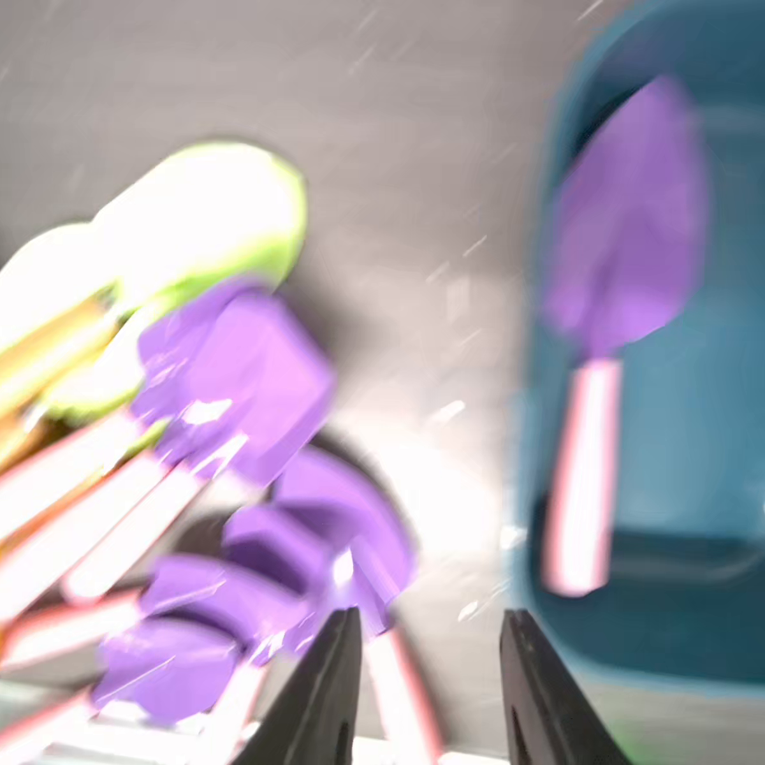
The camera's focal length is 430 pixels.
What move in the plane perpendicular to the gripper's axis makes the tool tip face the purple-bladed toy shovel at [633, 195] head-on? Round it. 8cm to the right / 7cm up
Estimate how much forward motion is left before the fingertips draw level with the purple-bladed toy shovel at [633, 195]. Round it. about 13cm
